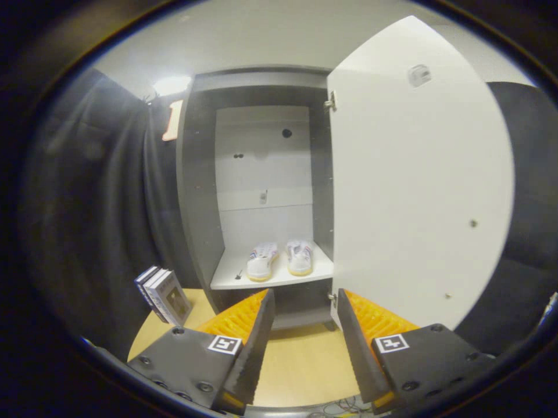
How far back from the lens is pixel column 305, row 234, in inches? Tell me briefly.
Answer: Seen from the camera, pixel column 305, row 234 lies at a depth of 28.1 in.
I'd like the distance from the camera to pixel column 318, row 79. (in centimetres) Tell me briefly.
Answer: The estimated depth of pixel column 318, row 79 from the camera is 39.0 cm.
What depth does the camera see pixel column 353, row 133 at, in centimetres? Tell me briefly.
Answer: The estimated depth of pixel column 353, row 133 from the camera is 31.5 cm.
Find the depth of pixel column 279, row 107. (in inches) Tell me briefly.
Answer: From the viewpoint of this photo, pixel column 279, row 107 is 24.9 in away.
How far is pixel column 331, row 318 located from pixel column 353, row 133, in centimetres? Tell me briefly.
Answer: The distance of pixel column 331, row 318 from pixel column 353, row 133 is about 56.9 cm.
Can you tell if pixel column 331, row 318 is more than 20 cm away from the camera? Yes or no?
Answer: yes
